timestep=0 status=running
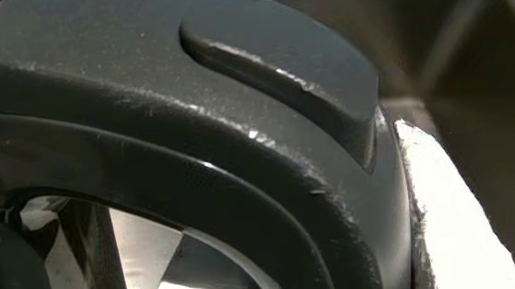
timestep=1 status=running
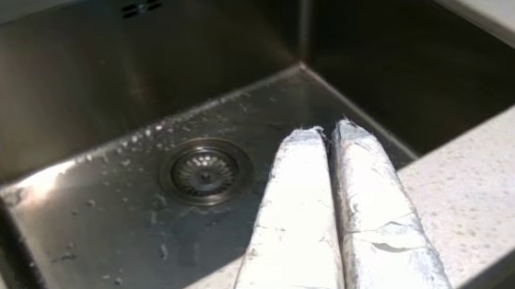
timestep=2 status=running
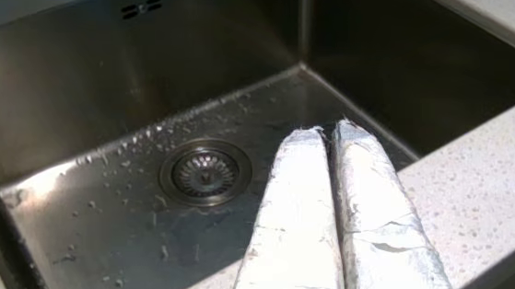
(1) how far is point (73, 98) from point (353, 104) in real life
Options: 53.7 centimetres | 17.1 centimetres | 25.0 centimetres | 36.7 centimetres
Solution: 36.7 centimetres
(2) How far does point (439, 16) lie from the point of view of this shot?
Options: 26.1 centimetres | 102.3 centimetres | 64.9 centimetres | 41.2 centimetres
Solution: 64.9 centimetres
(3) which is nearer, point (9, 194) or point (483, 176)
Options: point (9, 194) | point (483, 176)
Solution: point (483, 176)
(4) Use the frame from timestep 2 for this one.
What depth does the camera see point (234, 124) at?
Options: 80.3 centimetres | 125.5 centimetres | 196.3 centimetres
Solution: 80.3 centimetres
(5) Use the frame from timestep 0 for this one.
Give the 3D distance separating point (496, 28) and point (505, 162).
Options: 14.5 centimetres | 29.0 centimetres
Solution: 14.5 centimetres
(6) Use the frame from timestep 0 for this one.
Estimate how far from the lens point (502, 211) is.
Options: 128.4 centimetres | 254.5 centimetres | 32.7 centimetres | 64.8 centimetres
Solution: 64.8 centimetres
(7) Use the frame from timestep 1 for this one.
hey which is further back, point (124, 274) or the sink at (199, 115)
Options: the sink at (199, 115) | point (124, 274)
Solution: the sink at (199, 115)
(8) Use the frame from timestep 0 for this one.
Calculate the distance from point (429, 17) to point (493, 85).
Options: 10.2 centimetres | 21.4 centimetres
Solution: 10.2 centimetres
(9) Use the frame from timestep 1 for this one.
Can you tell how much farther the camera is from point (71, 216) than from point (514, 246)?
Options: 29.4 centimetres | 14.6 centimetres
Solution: 29.4 centimetres
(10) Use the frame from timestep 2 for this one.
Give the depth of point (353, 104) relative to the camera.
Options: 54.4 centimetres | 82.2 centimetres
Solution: 82.2 centimetres
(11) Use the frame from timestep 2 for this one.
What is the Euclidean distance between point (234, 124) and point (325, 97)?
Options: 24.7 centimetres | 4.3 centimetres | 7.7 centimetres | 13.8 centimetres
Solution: 13.8 centimetres
